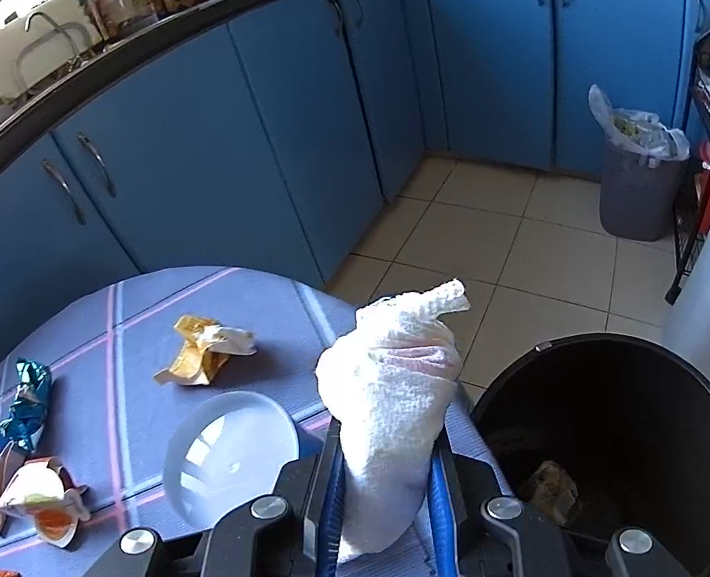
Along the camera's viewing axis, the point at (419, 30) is 117.1 cm out.
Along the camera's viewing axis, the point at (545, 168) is 130.6 cm out.
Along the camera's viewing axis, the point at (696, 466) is 25.2 cm out.
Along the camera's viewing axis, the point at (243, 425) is 18.2 cm out.
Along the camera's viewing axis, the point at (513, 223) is 120.8 cm out.
